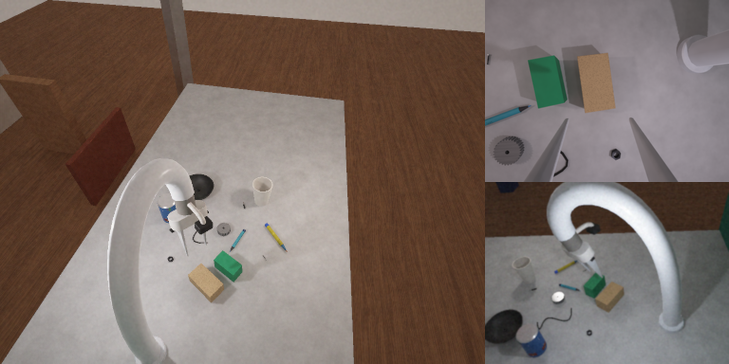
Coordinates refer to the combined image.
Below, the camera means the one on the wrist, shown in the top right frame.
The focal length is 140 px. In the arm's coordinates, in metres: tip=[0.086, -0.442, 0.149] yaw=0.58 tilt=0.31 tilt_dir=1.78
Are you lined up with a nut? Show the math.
Nut: at (617, 156)
Where the gripper would land: (591, 103)
Offset right in the image ≈ 0.061 m
Offset up in the image ≈ -0.130 m
Image right, in the arm's axes = (cos(yaw), sin(yaw)) = (cos(0.58), sin(0.58)) = (0.836, 0.548)
Image up, in the arm's axes = (-sin(yaw), cos(yaw)) = (-0.548, 0.836)
Move = offset right × image right + offset up × image up = 0.061 × (0.836, 0.548) + (-0.130) × (-0.548, 0.836) = (0.122, -0.075) m
Target = tip + move = (0.086, -0.442) + (0.122, -0.075) = (0.208, -0.517) m
Length of the move = √(0.122² + (-0.075)²) = 0.143 m
Lined up (within 0.02 m)? 0.143 ≥ 0.02, so no
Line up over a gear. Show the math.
Gear: at (508, 150)
Where the gripper would land: (591, 103)
Offset right in the image ≈ -0.167 m
Offset up in the image ≈ -0.096 m
Image right, in the arm's axes = (cos(yaw), sin(yaw)) = (cos(0.58), sin(0.58)) = (0.836, 0.548)
Image up, in the arm's axes = (-sin(yaw), cos(yaw)) = (-0.548, 0.836)
Move = offset right × image right + offset up × image up = -0.167 × (0.836, 0.548) + (-0.096) × (-0.548, 0.836) = (-0.087, -0.172) m
Target = tip + move = (0.086, -0.442) + (-0.087, -0.172) = (-0.001, -0.614) m
Length of the move = √((-0.087)² + (-0.172)²) = 0.193 m
Already lined up (within 0.02 m)? 0.193 ≥ 0.02, so no
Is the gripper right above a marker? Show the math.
Marker: at (500, 116)
Where the gripper would land: (591, 103)
Offset right in the image ≈ -0.184 m
Offset up in the image ≈ -0.028 m
Image right, in the arm's axes = (cos(yaw), sin(yaw)) = (cos(0.58), sin(0.58)) = (0.836, 0.548)
Image up, in the arm's axes = (-sin(yaw), cos(yaw)) = (-0.548, 0.836)
Move = offset right × image right + offset up × image up = -0.184 × (0.836, 0.548) + (-0.028) × (-0.548, 0.836) = (-0.138, -0.124) m
Target = tip + move = (0.086, -0.442) + (-0.138, -0.124) = (-0.052, -0.566) m
Length of the move = √((-0.138)² + (-0.124)²) = 0.186 m
Lined up (within 0.02 m)? 0.186 ≥ 0.02, so no
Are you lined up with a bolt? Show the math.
Bolt: at (488, 59)
Where the gripper would land: (591, 103)
Offset right in the image ≈ -0.213 m
Offset up in the image ≈ 0.094 m
Image right, in the arm's axes = (cos(yaw), sin(yaw)) = (cos(0.58), sin(0.58)) = (0.836, 0.548)
Image up, in the arm's axes = (-sin(yaw), cos(yaw)) = (-0.548, 0.836)
Move = offset right × image right + offset up × image up = -0.213 × (0.836, 0.548) + 0.094 × (-0.548, 0.836) = (-0.230, -0.038) m
Target = tip + move = (0.086, -0.442) + (-0.230, -0.038) = (-0.144, -0.480) m
Length of the move = √((-0.230)² + (-0.038)²) = 0.233 m
Lined up (within 0.02 m)? 0.233 ≥ 0.02, so no
